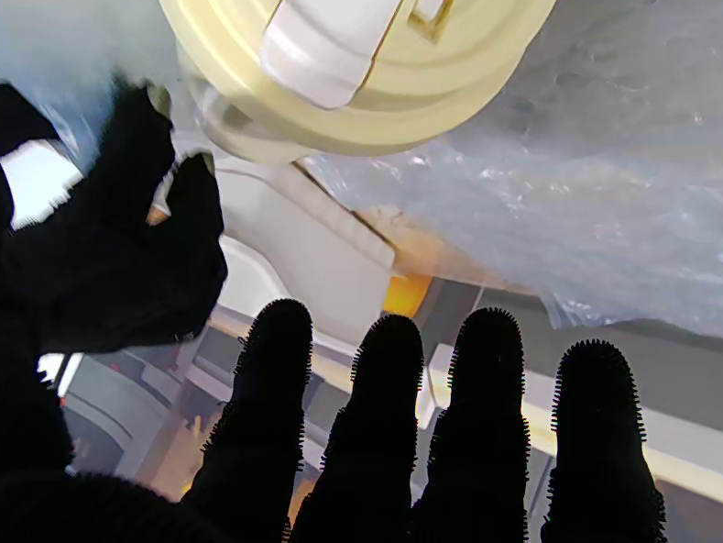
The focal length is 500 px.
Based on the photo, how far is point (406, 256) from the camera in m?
0.598

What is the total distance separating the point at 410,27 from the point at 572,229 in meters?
0.275

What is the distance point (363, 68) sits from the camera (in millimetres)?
97

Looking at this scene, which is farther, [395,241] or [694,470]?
[395,241]

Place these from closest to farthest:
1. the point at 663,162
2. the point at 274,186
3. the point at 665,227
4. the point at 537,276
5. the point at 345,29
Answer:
the point at 345,29 < the point at 663,162 < the point at 665,227 < the point at 274,186 < the point at 537,276

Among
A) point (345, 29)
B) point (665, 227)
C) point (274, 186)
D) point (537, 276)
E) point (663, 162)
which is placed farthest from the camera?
point (537, 276)

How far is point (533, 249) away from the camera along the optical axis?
41.1cm

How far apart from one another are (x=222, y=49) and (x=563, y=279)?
0.412 m

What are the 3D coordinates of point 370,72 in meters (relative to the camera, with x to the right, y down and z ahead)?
(0.002, -0.039, 0.099)

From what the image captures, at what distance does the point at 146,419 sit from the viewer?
904mm

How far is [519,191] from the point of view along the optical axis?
1.005 ft

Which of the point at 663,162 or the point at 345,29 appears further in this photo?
the point at 663,162

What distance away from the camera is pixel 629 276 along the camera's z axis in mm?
385

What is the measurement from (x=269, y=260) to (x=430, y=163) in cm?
15.6

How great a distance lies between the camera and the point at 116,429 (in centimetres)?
93.8

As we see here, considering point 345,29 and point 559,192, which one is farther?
point 559,192

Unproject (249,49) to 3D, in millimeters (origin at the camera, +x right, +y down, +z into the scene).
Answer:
(-22, -43, 97)

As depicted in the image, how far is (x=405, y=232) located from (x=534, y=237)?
155 millimetres

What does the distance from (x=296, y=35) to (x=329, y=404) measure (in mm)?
608

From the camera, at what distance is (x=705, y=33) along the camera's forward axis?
157 mm

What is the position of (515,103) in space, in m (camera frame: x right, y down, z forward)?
(0.068, -0.075, 0.226)

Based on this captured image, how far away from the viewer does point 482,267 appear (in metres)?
0.523

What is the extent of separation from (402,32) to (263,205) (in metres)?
0.305
